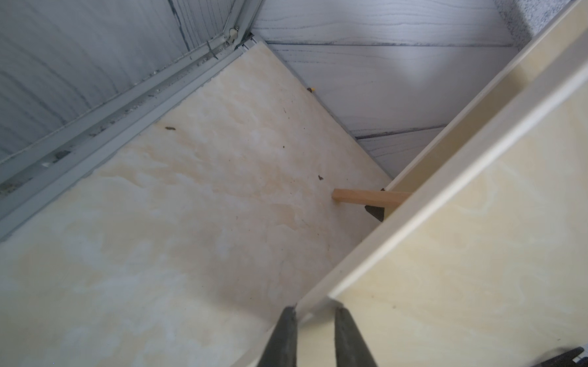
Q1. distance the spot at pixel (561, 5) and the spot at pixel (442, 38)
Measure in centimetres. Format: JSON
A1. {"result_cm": 12.5}

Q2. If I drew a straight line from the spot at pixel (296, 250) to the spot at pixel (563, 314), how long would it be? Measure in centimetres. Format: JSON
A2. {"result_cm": 20.8}

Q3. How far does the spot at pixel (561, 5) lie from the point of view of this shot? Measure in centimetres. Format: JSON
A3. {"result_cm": 25.2}

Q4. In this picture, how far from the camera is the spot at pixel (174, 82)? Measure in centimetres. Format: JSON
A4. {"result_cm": 27.9}

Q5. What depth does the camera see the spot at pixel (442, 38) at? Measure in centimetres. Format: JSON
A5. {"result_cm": 31.0}

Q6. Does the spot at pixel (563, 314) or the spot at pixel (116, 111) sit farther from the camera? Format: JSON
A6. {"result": "spot at pixel (116, 111)"}

